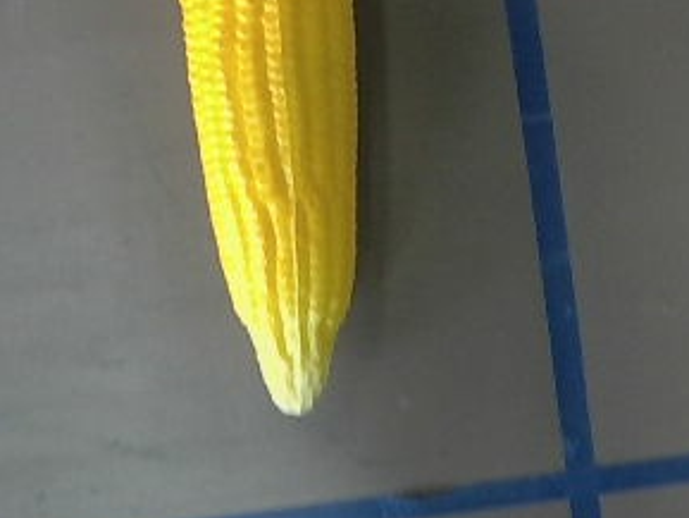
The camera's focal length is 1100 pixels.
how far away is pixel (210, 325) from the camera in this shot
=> 36.8 centimeters
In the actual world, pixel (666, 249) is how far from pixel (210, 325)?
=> 15.1 centimeters
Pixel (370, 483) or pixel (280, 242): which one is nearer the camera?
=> pixel (280, 242)
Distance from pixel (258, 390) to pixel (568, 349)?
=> 10.3 centimeters
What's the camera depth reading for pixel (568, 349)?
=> 37.2 centimeters
